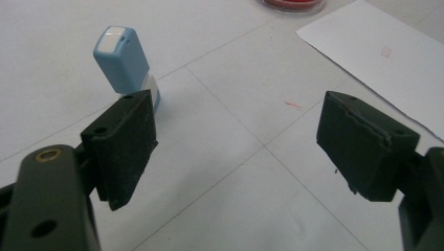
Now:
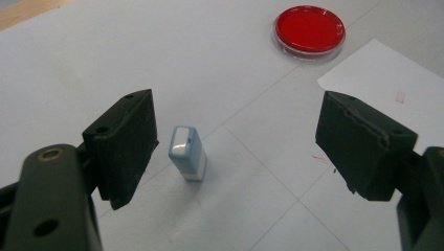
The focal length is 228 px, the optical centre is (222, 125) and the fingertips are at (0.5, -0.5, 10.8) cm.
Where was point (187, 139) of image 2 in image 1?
[119, 38]
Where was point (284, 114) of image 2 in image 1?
[256, 60]
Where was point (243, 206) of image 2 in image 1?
[197, 150]
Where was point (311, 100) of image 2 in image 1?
[288, 50]
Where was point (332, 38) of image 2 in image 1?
out of view
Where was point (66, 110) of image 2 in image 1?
out of view
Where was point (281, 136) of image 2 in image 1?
[251, 81]
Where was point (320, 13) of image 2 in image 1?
out of view
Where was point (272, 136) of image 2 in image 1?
[241, 80]
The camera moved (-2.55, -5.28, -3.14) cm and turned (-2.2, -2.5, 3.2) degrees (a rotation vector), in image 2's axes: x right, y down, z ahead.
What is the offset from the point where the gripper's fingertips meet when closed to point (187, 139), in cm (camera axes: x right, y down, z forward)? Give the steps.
Same point in image 1: (119, 38)
Lens distortion: small
Without the rotation = (119, 38) rotated by (2.2, 2.5, -3.2) degrees = (124, 35)
Parallax in y = 35 - 139 = -104 px
Pixels from centre = 35 - 125 = -90 px
Depth = (focal length * move down - pixels from centre * move ahead) / parallax = (228 * (-5.28) - (-90) * (-3.14)) / (-104) = (-1203.84 - 282.6) / (-104) = -1486.44 / (-104) = 14.3 cm
Right of the camera = (x - centre x) * depth / focal length = (187 - 222) * 14.3 / 228 = -2.2 cm
Down from the camera = (y - centre y) * depth / focal length = (139 - 125) * 14.3 / 228 = 0.9 cm
From the fingertips = (right, down, depth) - fingertips = (-2.2, 0.9, 14.3) - (0.5, -0.5, 10.8) = (-2.7, 1.4, 3.5) cm
Is that point where the fingertips would close? no
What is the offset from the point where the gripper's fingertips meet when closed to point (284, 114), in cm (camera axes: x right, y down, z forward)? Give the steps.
Same point in image 1: (256, 60)
Lens distortion: small
Without the rotation = (256, 60) rotated by (2.2, 2.5, -3.2) degrees = (263, 48)
Parallax in y = 48 - 114 = -66 px
Pixels from centre = 48 - 125 = -77 px
Depth = (focal length * move down - pixels from centre * move ahead) / parallax = (228 * (-5.28) - (-77) * (-3.14)) / (-66) = (-1203.84 - 241.78) / (-66) = -1445.62 / (-66) = 21.9 cm
Right of the camera = (x - centre x) * depth / focal length = (284 - 222) * 21.9 / 228 = 6.0 cm
Down from the camera = (y - centre y) * depth / focal length = (114 - 125) * 21.9 / 228 = -1.1 cm
From the fingertips = (right, down, depth) - fingertips = (6.0, -1.1, 21.9) - (0.5, -0.5, 10.8) = (5.5, -0.6, 11.1) cm
Is that point where the fingertips would close? no
